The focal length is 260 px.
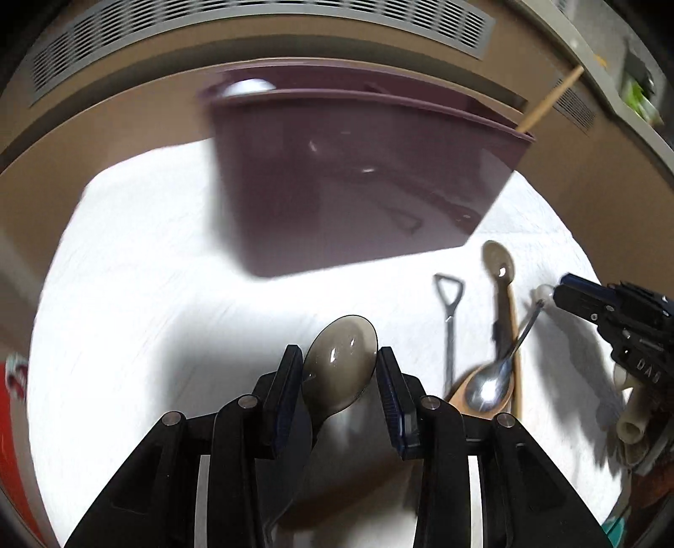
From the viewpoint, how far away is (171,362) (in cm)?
11.2

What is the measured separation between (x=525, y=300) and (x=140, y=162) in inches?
15.98

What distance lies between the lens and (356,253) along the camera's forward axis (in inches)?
6.12

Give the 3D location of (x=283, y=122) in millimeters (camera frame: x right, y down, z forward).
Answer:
(-19, -56, 74)

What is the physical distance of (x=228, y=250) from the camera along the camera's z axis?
156 millimetres

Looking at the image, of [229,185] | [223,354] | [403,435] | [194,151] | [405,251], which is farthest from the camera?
[194,151]

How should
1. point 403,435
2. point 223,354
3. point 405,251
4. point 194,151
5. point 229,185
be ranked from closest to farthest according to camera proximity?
point 403,435, point 229,185, point 223,354, point 405,251, point 194,151

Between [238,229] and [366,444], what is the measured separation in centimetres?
12.1

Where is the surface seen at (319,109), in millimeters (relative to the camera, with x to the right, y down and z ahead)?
(-7, -61, 74)

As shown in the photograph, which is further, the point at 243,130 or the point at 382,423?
the point at 382,423

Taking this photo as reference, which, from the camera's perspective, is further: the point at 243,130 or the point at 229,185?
the point at 229,185

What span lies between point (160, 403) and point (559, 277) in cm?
34.0

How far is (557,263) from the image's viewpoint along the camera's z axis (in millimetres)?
206

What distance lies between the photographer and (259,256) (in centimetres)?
13.1

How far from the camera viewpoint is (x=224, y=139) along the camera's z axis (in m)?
0.076

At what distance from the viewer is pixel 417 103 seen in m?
0.081

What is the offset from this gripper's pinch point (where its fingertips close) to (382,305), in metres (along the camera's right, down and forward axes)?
(0.026, -0.023, 0.020)

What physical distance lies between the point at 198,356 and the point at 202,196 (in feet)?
0.431

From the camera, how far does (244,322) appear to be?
0.433ft

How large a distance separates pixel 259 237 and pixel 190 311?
2.35 inches

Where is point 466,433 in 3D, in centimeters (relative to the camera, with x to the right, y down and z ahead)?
(4.0, 4.7, 6.4)

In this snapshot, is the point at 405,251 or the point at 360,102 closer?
the point at 360,102

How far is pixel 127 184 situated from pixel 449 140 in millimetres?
279

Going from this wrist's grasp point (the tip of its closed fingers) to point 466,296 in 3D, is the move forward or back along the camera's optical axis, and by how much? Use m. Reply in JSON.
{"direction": "forward", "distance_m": 0.032}

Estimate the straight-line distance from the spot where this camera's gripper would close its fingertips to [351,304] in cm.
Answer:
3.0

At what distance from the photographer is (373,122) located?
0.085 m

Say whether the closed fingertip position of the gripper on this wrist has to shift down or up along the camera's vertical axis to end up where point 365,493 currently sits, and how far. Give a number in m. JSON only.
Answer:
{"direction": "down", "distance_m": 0.063}
